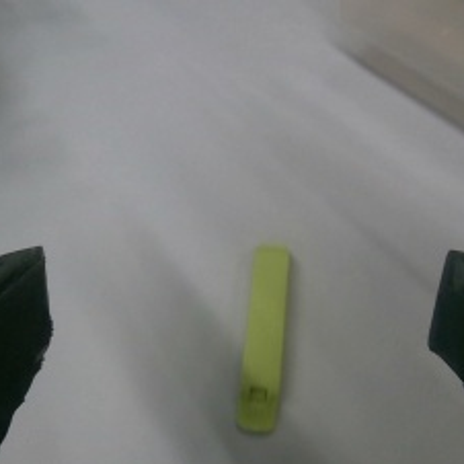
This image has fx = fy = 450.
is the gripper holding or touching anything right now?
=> no, its fingers are open and not holding anything.
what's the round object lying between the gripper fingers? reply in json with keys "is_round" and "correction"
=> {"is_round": false, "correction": "the object between the fingers is long and narrow, not round"}
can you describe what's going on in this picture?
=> a narrow yellow-green object lies on a plain pale grey surface, between two dark gripper fingers at the left and right edges. part of a pale, blurry object shows in the top right corner. the image is a bit soft, with faint shadows across the surface.
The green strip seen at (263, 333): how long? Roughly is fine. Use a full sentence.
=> In the real world, the longest dimension of the green strip seen at (263, 333) is about 7 centimetres.
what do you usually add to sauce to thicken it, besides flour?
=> cornstarch mixed with cold water
